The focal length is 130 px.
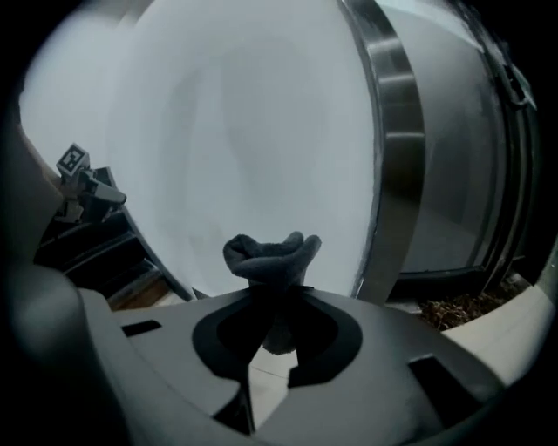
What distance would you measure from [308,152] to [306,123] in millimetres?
50

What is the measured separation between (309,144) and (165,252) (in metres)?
0.776

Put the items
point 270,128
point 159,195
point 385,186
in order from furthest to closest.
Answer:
point 159,195 → point 270,128 → point 385,186

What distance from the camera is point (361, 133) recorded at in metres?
0.163

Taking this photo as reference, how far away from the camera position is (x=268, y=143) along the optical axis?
21.9cm

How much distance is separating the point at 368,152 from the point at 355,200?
0.263 ft

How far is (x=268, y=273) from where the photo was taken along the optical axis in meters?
0.092

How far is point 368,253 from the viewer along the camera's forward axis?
0.208 metres

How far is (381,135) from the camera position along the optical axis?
0.148 metres

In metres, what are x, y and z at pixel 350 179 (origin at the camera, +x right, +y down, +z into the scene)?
(0.113, -0.060, 0.192)

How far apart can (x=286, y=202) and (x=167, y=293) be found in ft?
2.680

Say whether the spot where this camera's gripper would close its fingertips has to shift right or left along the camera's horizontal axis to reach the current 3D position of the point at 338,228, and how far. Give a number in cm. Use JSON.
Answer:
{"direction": "right", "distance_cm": 11.3}

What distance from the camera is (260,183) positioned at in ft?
0.816

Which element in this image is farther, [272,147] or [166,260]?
[166,260]

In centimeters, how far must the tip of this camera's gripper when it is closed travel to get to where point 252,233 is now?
19.3

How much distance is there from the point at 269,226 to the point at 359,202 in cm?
17.6

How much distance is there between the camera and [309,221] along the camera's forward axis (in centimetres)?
23.6

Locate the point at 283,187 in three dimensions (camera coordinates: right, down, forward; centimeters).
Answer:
(0.7, -5.3, 23.5)

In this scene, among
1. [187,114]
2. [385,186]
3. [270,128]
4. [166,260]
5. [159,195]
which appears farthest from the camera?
[166,260]

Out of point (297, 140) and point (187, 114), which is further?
point (187, 114)

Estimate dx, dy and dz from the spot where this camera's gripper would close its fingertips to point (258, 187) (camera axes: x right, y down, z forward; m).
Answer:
(-0.035, -0.111, 0.146)

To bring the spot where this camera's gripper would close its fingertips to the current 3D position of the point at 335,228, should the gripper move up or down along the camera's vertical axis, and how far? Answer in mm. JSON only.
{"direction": "up", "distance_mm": 32}

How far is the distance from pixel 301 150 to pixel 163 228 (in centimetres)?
64.0

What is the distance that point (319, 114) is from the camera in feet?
0.574

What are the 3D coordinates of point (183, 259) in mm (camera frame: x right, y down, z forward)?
(-408, 180, 465)

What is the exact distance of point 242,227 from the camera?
0.974ft

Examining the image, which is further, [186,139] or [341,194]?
[186,139]
